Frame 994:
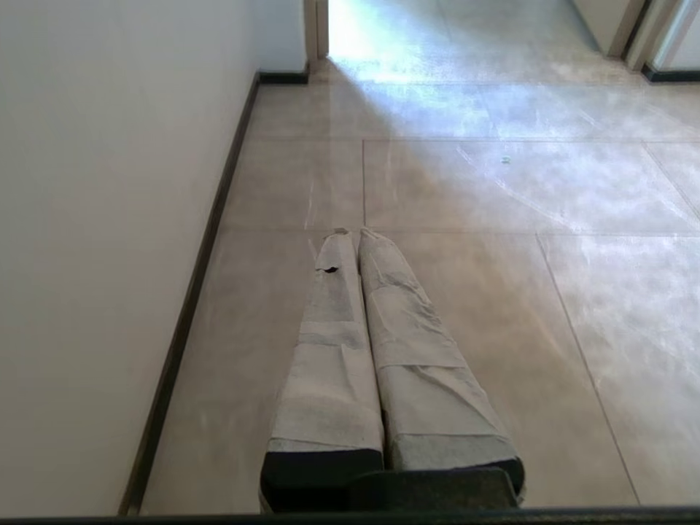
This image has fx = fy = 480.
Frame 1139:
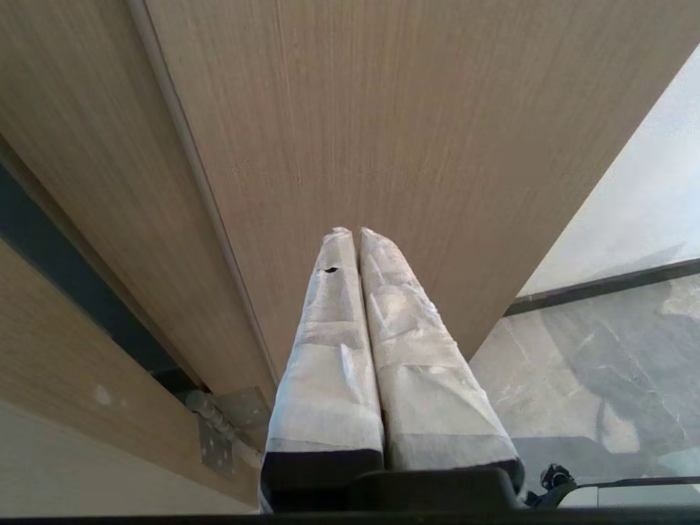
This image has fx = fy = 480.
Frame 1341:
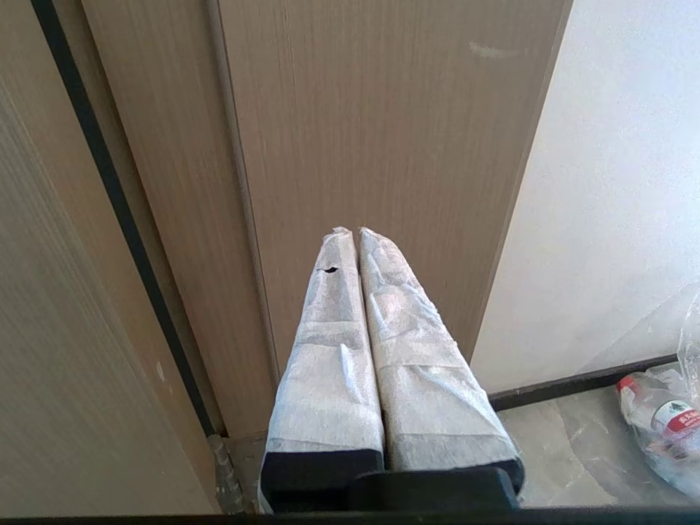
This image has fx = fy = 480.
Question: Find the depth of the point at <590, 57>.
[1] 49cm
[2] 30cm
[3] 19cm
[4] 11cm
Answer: [1]

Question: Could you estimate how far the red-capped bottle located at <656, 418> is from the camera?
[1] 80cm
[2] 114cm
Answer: [1]

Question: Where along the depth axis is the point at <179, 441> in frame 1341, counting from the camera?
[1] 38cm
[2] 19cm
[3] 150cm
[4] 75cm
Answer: [1]

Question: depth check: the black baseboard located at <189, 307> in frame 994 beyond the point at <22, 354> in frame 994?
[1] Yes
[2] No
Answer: [1]

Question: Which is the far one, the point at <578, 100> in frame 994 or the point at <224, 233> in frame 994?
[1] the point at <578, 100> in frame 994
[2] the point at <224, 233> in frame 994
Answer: [1]

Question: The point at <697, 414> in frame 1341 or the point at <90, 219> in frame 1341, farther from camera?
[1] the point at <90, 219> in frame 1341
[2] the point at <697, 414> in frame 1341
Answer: [2]

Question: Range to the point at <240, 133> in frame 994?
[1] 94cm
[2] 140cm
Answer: [2]

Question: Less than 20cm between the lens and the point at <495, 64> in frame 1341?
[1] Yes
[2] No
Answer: [2]

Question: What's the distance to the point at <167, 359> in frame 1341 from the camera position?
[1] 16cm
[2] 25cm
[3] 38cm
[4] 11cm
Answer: [3]

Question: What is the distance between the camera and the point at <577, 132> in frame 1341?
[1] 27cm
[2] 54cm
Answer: [2]

